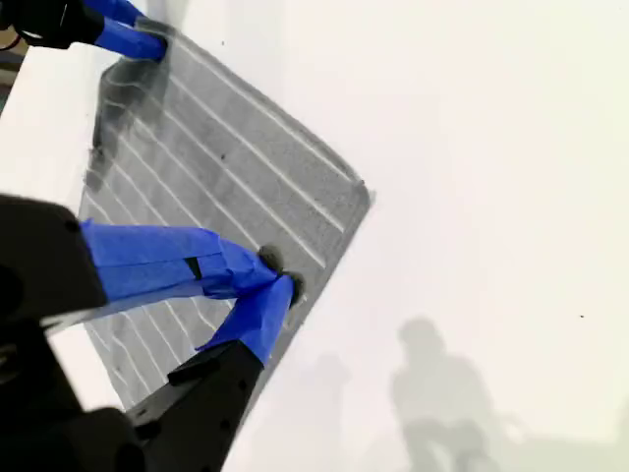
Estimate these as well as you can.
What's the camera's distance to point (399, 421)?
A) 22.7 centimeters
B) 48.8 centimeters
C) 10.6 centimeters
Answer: A)
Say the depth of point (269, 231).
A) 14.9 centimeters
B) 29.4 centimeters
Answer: B)
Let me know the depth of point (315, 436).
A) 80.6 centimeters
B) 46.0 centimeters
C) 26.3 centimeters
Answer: C)
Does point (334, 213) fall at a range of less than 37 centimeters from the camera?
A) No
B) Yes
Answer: B)
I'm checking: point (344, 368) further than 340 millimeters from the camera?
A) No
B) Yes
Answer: A)
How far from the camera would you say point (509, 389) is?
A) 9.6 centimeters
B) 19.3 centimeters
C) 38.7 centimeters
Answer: B)
